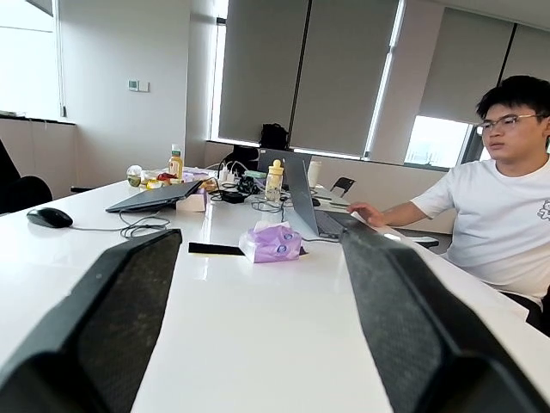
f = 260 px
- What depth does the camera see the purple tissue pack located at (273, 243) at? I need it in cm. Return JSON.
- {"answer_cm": 58}
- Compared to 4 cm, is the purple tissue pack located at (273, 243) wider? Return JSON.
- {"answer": true}
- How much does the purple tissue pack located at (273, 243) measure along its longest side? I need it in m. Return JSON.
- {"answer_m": 0.15}
